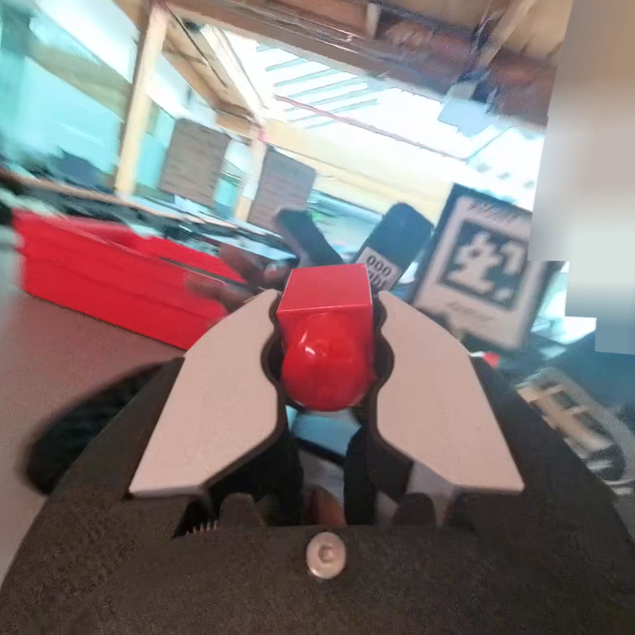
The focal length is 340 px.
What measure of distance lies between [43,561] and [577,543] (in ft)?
0.272

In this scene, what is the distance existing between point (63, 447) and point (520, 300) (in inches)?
27.20

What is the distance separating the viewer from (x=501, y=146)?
471.9 cm

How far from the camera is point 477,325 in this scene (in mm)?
628

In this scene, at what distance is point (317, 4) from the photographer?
3762 millimetres

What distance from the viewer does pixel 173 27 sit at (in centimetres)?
484.0

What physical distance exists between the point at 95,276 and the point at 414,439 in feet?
1.558

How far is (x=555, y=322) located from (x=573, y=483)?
0.909m

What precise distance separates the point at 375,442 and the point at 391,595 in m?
0.028

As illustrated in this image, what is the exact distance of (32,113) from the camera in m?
4.549

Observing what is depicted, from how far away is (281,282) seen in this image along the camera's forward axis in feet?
0.722

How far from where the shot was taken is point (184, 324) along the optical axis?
0.430m

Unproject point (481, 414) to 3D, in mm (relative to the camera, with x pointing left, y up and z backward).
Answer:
(-37, -22, -74)

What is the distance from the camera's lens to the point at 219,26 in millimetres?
4045

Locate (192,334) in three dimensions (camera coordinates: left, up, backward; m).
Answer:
(0.154, -0.022, -0.432)

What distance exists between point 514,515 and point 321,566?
33 mm

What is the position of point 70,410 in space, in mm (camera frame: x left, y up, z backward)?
(167, -63, -239)

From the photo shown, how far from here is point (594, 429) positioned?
22.7 centimetres
